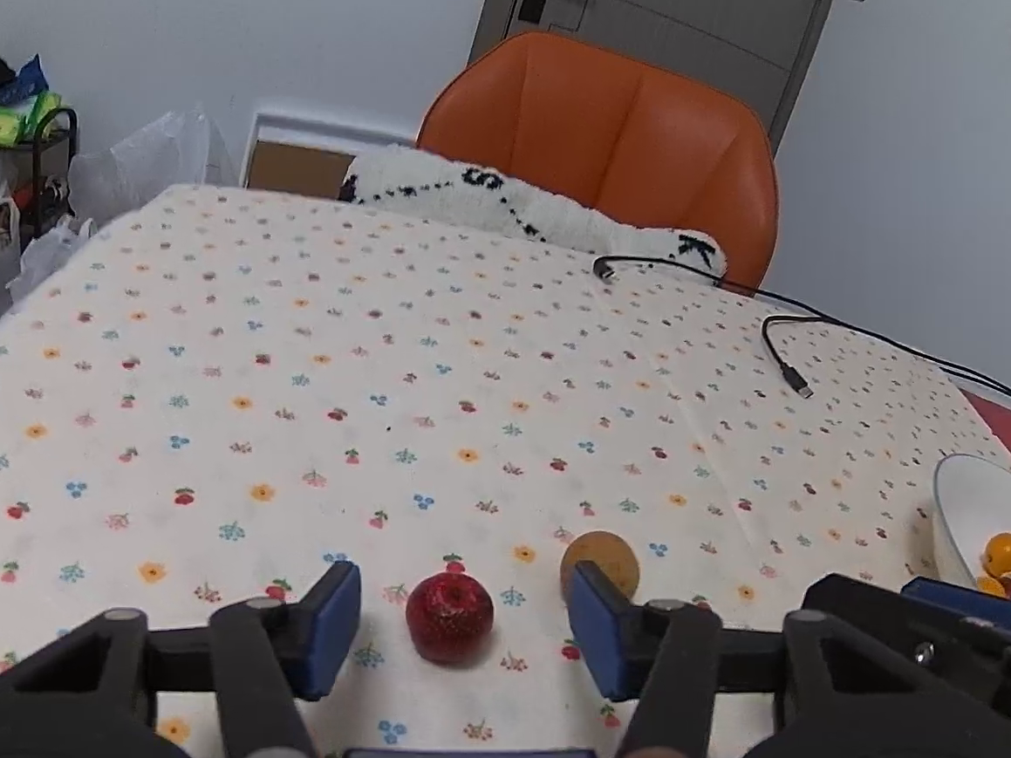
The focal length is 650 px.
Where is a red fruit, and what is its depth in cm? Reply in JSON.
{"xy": [447, 608], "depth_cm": 16.6}
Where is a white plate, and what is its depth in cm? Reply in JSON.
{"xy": [980, 501], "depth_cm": 28.5}
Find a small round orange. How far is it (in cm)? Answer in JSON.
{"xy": [1005, 553], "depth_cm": 25.2}
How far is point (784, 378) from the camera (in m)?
0.393
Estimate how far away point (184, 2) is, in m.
1.231
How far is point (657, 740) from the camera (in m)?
0.065
